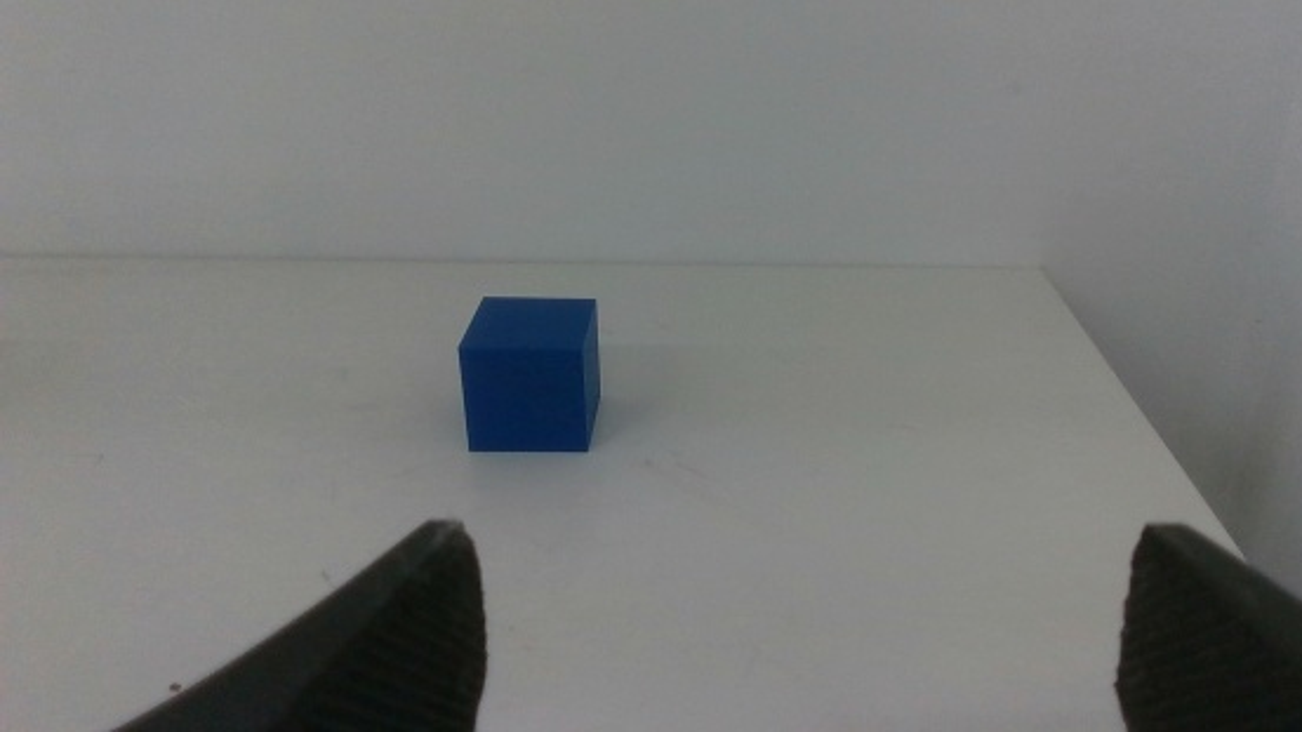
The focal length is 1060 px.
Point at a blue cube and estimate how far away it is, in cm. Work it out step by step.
Position in the image: (530, 368)
Opposite edges: (529, 300), (529, 448)
Size in pixels = 448 - 300 = 148 px
Real size ≈ 6.6 cm
Distance from the camera = focal length · real size / size in pixels = 1060 · 6.6 / 148 = 47.3 cm
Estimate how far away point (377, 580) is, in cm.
9.7
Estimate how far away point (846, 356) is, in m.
0.56
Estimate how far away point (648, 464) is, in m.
0.46
